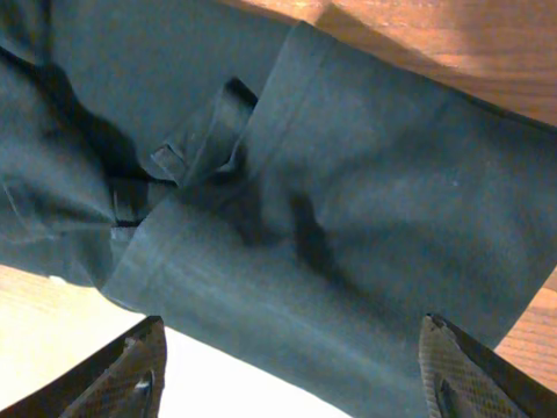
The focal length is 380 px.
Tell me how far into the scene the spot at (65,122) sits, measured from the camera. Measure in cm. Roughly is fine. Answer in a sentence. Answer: It's roughly 21 centimetres from the lens.
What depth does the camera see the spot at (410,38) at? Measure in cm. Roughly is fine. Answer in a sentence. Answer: That's 18 centimetres.
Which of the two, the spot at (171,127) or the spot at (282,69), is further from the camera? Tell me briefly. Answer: The spot at (171,127), I'd say.
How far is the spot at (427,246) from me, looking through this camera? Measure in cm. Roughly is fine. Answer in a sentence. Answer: I'd say 18 centimetres.
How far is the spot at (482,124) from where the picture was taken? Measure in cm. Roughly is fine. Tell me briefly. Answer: About 17 centimetres.
